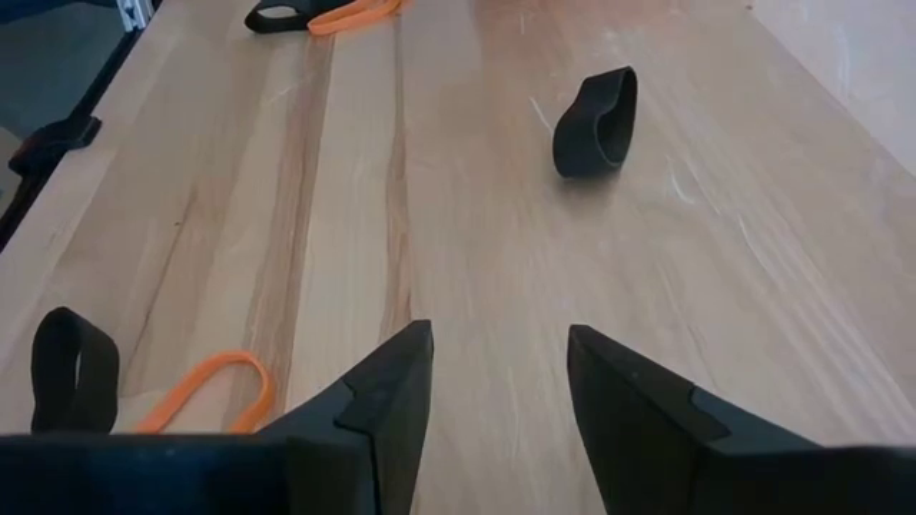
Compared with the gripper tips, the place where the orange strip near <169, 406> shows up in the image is lower.
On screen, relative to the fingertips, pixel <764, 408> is lower.
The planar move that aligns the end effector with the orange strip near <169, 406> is 12.0 cm to the left and 5.6 cm down.
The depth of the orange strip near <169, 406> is 17.2 cm.
